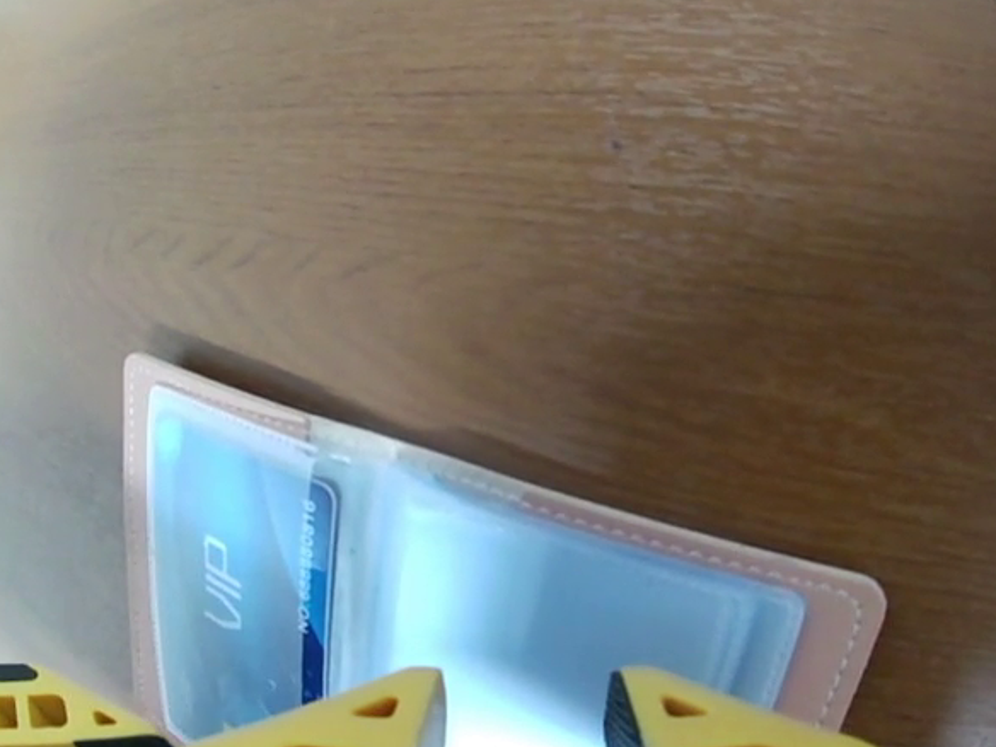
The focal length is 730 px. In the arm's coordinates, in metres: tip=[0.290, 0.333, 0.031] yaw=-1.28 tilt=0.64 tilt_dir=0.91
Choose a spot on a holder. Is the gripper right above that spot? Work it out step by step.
Holder: pixel (601, 589)
Spot straight below the gripper: (611, 630)
Error right in the picture ≈ -0.002 m
Error up in the picture ≈ 0.007 m
Picture right, in the arm's axes = (cos(yaw), sin(yaw)) = (cos(-1.28), sin(-1.28)) = (0.287, -0.958)
Picture up, in the arm's axes = (-sin(yaw), cos(yaw)) = (0.958, 0.287)
Move = error right × picture right + error up × picture up = -0.002 × (0.287, -0.958) + 0.007 × (0.958, 0.287) = (0.006, 0.004) m
New position = tip + move = (0.290, 0.333) + (0.006, 0.004) = (0.296, 0.337) m
Distance to move = √(0.006² + 0.004²) = 0.007 m
Lined up (within 0.02 m)? 0.007 < 0.02, so yes
